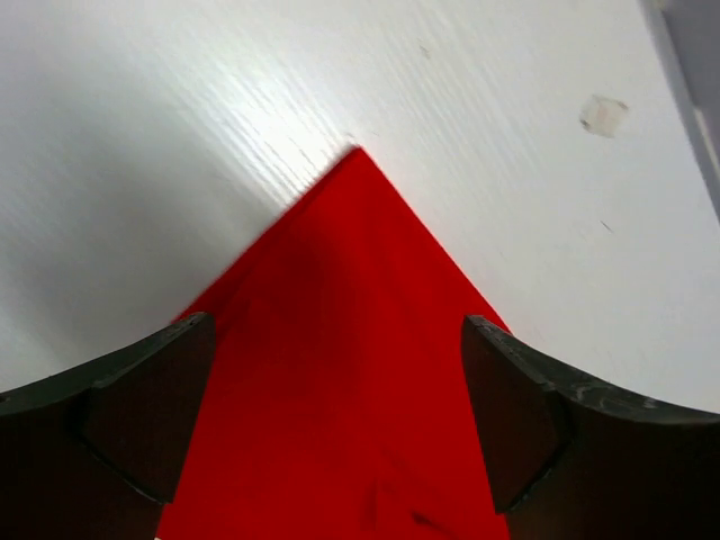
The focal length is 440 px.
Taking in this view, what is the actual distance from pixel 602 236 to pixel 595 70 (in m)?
0.10

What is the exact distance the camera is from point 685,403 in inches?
13.64

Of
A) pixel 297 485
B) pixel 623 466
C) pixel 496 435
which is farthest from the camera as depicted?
pixel 297 485

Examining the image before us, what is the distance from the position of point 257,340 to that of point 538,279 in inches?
6.86

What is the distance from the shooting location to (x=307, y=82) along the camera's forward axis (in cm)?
20.7

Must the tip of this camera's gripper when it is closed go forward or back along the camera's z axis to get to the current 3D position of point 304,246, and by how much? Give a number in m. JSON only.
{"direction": "forward", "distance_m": 0.074}

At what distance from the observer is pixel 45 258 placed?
19.2 centimetres

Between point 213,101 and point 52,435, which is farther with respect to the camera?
point 213,101

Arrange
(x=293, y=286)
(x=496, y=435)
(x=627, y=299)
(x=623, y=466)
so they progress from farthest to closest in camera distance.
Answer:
(x=627, y=299) > (x=293, y=286) > (x=496, y=435) > (x=623, y=466)

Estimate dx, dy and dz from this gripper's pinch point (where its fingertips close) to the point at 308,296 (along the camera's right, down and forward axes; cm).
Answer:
(-1.7, -0.5, 8.2)

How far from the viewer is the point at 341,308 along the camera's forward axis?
238 mm

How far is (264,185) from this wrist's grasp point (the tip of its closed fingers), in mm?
94

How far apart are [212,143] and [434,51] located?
119 millimetres

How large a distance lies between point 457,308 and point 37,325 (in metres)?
0.21

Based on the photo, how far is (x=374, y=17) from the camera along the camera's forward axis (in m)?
0.21

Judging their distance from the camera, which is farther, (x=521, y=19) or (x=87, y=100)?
(x=521, y=19)

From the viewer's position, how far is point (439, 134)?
23.2cm

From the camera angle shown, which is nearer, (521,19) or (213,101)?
(213,101)

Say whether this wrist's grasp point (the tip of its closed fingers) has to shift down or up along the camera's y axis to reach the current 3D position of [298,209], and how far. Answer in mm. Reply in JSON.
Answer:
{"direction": "up", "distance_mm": 49}

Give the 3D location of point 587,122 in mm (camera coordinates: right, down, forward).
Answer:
(139, -89, 256)

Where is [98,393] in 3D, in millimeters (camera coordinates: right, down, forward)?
(-49, 23, 84)

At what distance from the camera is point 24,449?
0.07m

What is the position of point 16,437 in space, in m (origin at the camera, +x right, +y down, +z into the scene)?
(-0.049, 0.024, 0.064)

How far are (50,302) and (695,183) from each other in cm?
38.6

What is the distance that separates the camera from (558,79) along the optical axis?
9.60 inches

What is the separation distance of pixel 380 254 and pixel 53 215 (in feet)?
0.50

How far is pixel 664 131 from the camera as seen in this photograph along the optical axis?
0.27 metres
